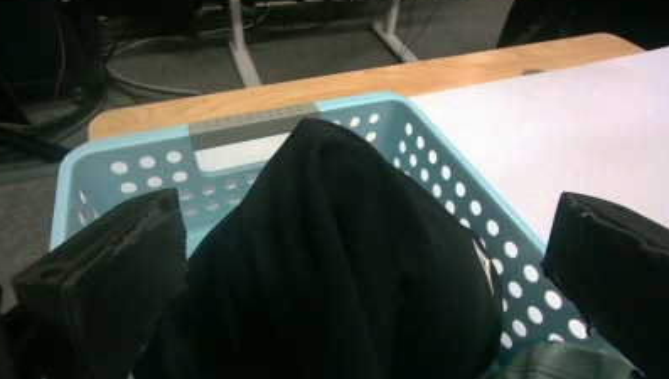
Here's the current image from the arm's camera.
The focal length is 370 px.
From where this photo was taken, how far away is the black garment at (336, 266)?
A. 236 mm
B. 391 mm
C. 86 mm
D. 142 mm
C
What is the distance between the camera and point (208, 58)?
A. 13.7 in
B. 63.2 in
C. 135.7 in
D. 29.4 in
B
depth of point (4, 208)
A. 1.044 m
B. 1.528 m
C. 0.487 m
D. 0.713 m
A
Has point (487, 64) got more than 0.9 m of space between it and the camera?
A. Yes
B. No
B
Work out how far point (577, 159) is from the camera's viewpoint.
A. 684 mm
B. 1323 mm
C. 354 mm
C
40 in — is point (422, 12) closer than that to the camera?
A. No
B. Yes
A
